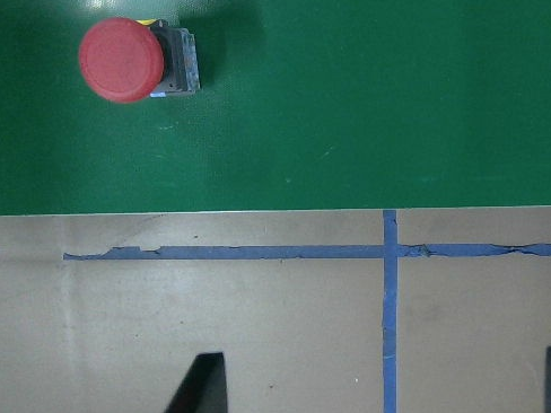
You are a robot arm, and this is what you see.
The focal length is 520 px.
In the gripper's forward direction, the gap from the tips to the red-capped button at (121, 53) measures 0.095 meters.
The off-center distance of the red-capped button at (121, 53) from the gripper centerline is 0.117 meters to the left.
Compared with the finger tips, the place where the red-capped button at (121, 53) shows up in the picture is higher.
